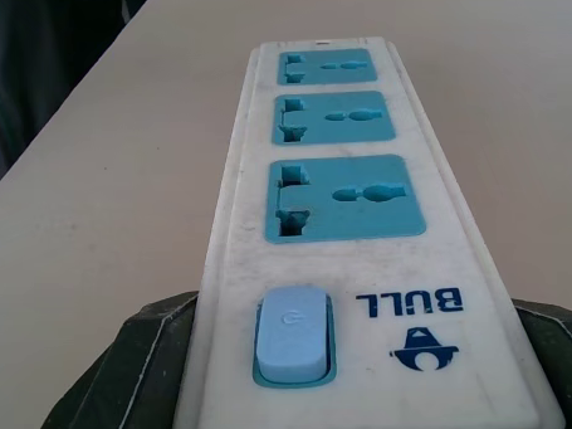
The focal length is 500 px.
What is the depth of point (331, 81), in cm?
16.0
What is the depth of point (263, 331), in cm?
7.6
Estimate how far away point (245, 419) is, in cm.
6.8
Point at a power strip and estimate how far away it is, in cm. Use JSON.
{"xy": [347, 213], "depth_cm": 10.4}
